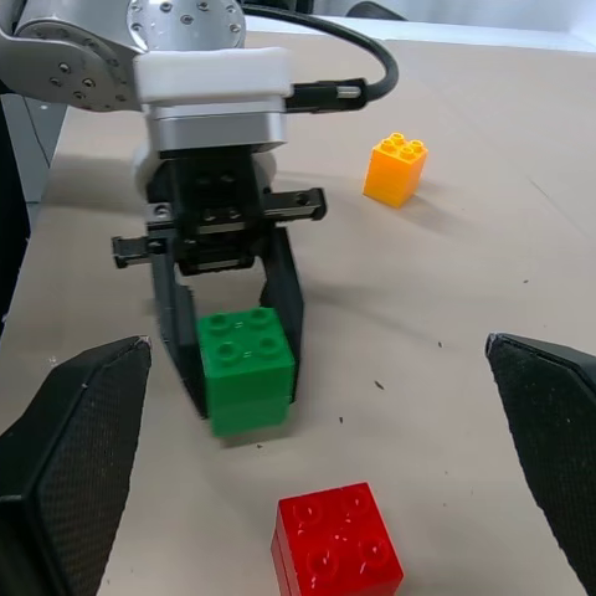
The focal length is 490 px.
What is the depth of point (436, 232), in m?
0.33
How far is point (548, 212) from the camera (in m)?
0.36
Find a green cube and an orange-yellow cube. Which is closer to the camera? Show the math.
Green cube: pixel (247, 359), depth ≈ 17.3 cm
Orange-yellow cube: pixel (396, 158), depth ≈ 32.4 cm
Compare the depths: 17.3 < 32.4
Closer to the camera: green cube
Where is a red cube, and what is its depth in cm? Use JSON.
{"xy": [333, 549], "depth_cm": 14.1}
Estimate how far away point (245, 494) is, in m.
0.18
